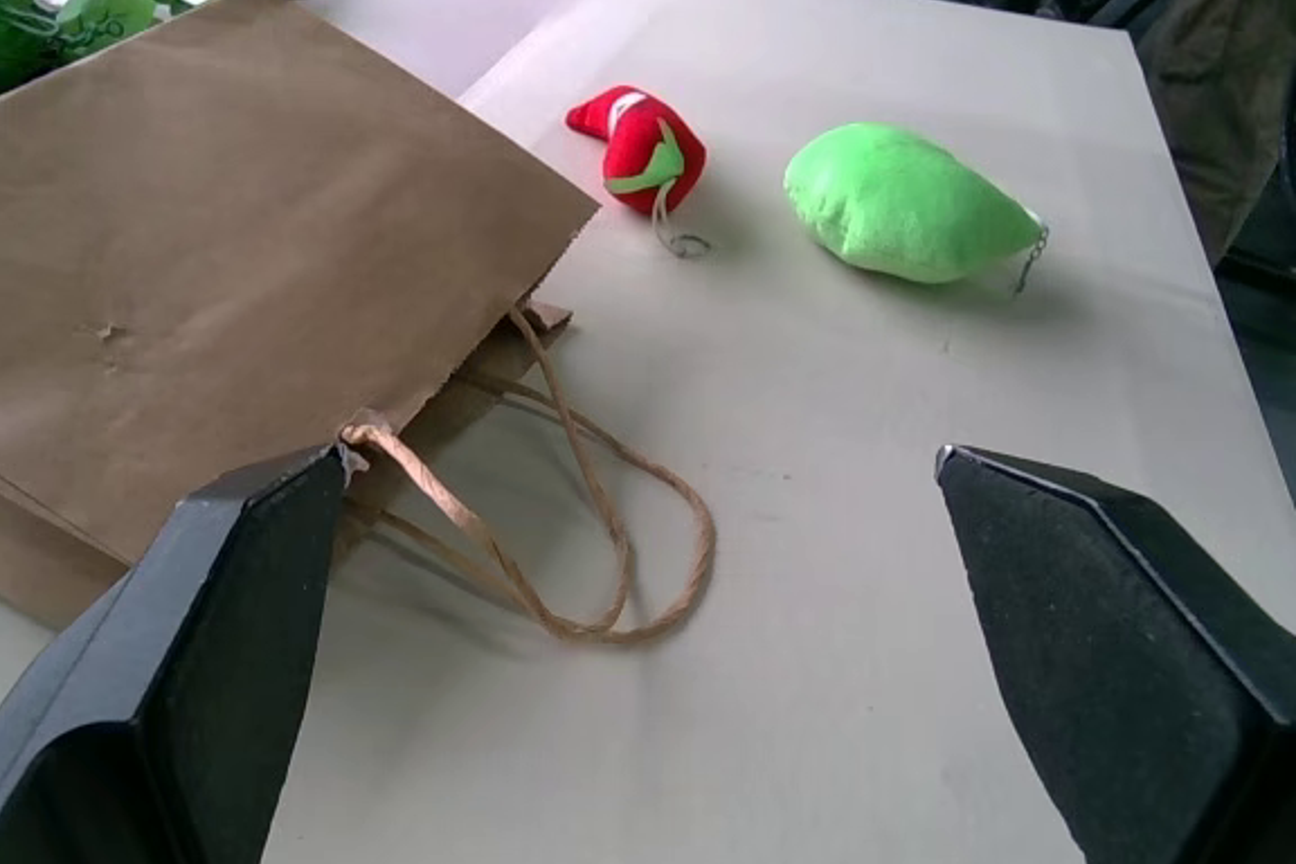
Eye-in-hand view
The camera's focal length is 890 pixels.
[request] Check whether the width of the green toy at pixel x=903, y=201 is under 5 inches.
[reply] yes
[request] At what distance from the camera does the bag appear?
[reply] 9.7 inches
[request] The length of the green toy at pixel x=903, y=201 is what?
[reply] 4.5 inches
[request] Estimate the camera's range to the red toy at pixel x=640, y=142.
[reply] 15.2 inches
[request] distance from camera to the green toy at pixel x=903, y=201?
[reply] 14.0 inches
